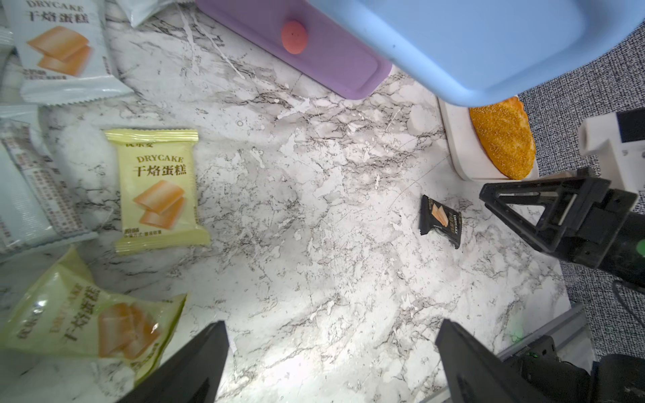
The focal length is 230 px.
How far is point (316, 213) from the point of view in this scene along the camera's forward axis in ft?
0.751

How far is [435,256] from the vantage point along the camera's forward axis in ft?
0.989

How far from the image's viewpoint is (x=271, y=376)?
18.0 centimetres

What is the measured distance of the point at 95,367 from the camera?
136mm

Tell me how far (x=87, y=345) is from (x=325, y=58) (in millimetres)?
267

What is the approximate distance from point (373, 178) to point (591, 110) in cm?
59.6

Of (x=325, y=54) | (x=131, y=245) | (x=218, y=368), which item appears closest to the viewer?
(x=218, y=368)

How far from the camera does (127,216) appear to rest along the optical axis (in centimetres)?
14.5

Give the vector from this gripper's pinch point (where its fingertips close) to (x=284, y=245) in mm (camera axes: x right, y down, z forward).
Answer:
(-42, -16, 111)

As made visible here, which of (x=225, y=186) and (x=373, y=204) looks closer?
(x=225, y=186)

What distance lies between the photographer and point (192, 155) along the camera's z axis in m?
0.173

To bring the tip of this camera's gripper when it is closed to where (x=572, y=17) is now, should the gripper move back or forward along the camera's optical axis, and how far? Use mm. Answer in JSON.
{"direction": "back", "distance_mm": 17}

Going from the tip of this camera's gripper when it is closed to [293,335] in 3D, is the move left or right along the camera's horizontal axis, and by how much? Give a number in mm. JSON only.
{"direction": "left", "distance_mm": 31}

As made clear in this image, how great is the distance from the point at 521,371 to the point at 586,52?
413 millimetres

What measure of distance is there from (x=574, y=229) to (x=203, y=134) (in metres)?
0.318

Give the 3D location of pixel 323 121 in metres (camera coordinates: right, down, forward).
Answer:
(-0.007, -0.089, 0.255)

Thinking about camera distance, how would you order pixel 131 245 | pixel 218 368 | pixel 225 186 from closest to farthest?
pixel 218 368, pixel 131 245, pixel 225 186

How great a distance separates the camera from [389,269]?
260mm

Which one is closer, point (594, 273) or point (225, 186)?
point (225, 186)

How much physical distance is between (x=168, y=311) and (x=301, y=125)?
18.8 cm

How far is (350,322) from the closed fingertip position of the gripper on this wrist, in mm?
141

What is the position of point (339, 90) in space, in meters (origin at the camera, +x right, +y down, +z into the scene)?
(0.012, -0.124, 0.259)

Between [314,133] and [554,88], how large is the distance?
674mm

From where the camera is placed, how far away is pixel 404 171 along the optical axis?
30.4 centimetres

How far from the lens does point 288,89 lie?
241 mm

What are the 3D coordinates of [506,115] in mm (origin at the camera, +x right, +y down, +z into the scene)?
(299, -143, 381)

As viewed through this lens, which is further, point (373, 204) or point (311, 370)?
point (373, 204)
